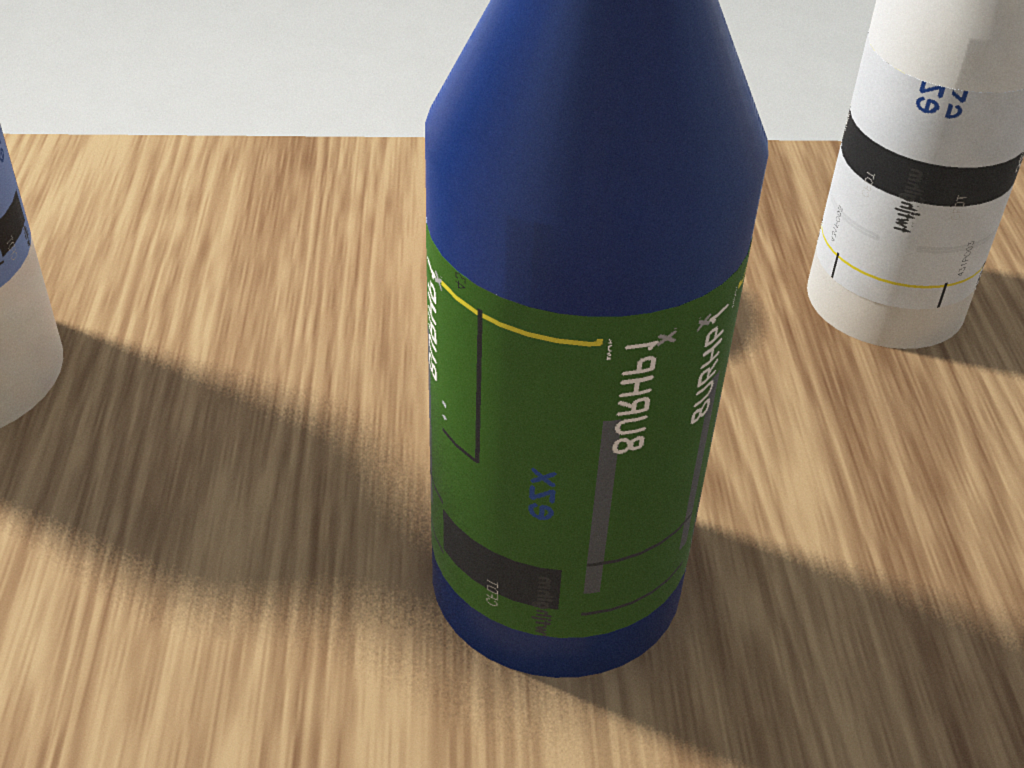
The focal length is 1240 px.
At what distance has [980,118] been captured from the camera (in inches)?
12.31

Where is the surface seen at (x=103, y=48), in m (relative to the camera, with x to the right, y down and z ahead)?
(-0.673, -0.553, 2.045)

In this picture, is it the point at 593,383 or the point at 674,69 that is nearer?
the point at 674,69

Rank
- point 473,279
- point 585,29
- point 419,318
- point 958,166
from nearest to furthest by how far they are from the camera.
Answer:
1. point 585,29
2. point 473,279
3. point 958,166
4. point 419,318

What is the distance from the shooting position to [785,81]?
2038 millimetres

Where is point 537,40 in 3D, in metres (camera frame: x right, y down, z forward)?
(0.004, -0.053, 0.190)

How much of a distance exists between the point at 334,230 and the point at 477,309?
194 millimetres

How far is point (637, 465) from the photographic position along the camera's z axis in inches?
9.19

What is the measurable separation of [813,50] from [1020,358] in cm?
188.1

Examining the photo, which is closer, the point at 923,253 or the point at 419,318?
the point at 923,253

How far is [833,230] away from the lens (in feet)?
1.18

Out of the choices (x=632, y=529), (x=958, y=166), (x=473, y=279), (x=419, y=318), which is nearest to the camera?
(x=473, y=279)

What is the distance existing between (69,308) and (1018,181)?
1.045 ft

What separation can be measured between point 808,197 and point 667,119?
0.24 m

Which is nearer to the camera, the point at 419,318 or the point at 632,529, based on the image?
the point at 632,529

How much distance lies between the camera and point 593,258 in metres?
0.20

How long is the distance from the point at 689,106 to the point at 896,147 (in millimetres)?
153

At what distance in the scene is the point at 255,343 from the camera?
0.36 metres

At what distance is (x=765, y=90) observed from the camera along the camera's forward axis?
6.606 feet

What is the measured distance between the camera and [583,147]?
0.19 metres

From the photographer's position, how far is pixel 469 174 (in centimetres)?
20.1

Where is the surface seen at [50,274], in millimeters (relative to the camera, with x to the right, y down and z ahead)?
(-140, -33, 377)

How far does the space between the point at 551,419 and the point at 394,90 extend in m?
1.82
